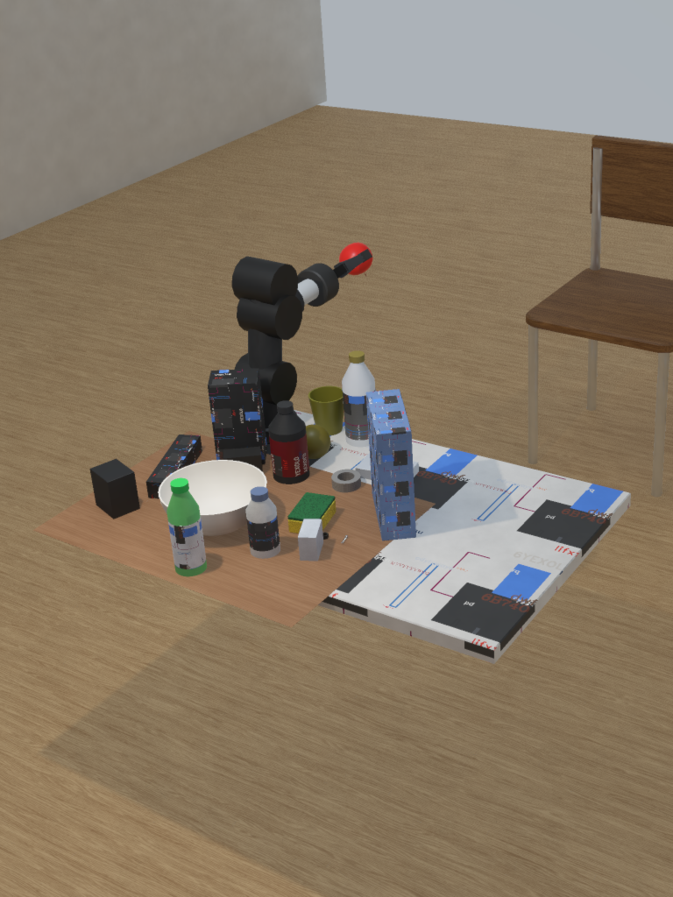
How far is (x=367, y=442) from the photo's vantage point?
2.672m

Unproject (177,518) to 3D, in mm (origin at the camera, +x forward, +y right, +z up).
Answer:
(2259, -262, -115)

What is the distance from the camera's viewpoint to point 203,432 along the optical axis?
425.3 centimetres

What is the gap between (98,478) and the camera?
2.486 meters

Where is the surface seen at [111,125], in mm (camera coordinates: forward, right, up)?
(6353, -1042, 1497)

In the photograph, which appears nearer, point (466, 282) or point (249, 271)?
point (249, 271)

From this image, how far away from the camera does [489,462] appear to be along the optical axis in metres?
2.590

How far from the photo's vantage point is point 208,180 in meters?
6.529

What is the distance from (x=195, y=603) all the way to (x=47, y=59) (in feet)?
11.092

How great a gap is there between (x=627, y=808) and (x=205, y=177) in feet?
14.802

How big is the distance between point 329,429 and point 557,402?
1712 mm

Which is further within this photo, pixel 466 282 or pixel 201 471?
pixel 466 282

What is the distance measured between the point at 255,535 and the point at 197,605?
1150mm

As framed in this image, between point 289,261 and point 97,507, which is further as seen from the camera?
point 289,261

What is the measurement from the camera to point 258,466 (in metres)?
2.593

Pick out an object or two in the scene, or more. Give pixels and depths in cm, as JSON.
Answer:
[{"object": "sponge", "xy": [312, 511], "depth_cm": 241.0}]

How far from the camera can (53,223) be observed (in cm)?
611.0

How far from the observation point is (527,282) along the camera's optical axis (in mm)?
5148
